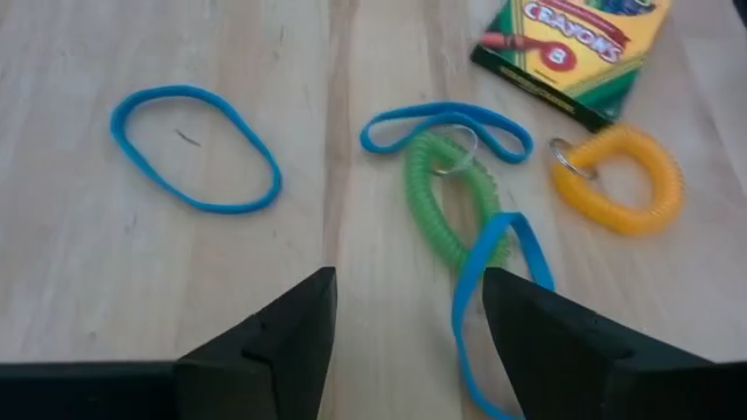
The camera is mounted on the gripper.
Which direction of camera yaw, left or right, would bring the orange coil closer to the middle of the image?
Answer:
right
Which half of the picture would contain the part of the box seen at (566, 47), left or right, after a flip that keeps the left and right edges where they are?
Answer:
right
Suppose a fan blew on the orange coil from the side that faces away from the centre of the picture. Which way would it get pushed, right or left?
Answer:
left
